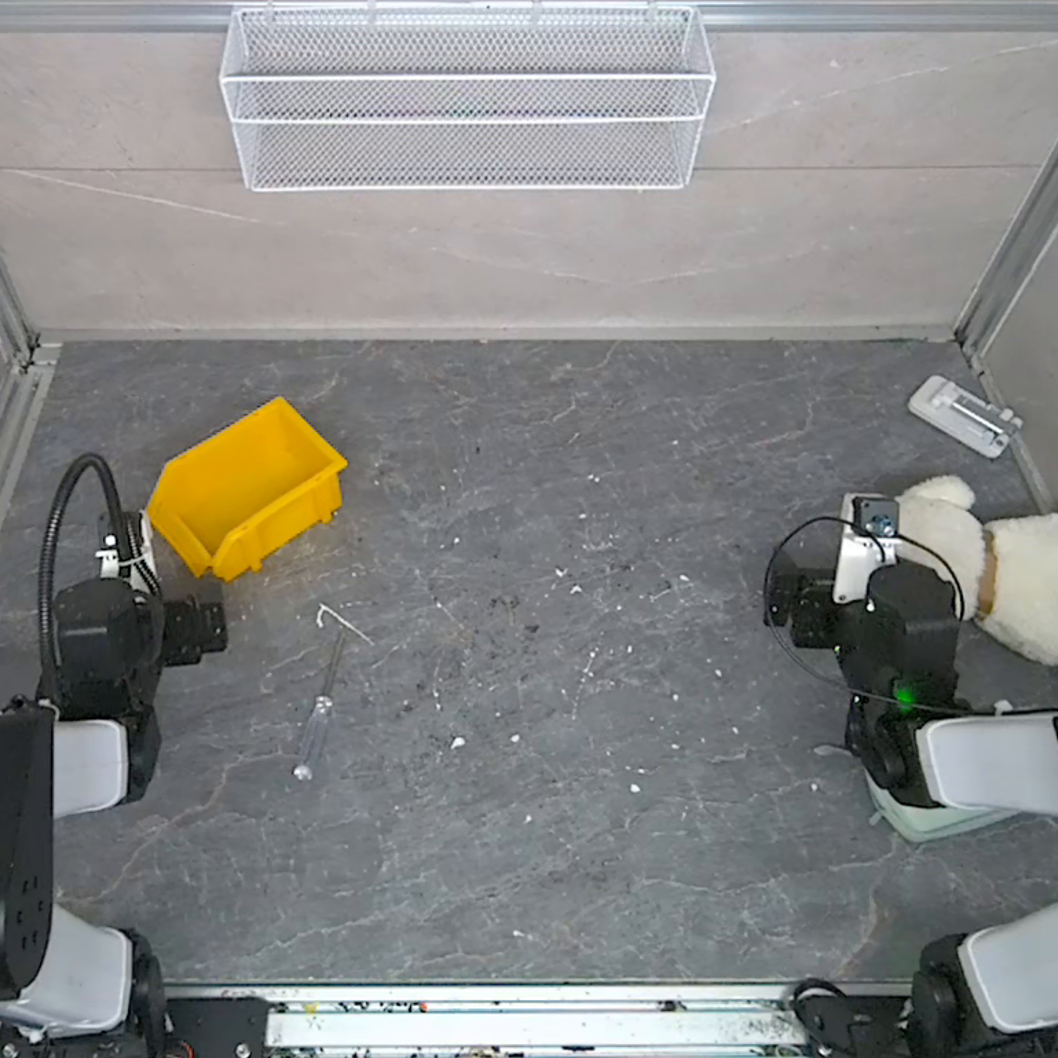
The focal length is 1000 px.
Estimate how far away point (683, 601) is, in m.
1.00
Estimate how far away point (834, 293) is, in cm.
123.5
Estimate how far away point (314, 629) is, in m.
0.98
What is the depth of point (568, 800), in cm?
87.6
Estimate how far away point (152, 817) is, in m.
0.87
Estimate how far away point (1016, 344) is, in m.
1.22
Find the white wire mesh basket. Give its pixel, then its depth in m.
(374, 108), 1.029 m
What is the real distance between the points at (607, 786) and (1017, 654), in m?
0.41
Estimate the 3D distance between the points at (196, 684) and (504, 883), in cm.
33.7
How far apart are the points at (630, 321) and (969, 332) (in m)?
0.42
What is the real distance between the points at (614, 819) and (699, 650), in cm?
19.1
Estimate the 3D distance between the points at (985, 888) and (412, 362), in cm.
77.1
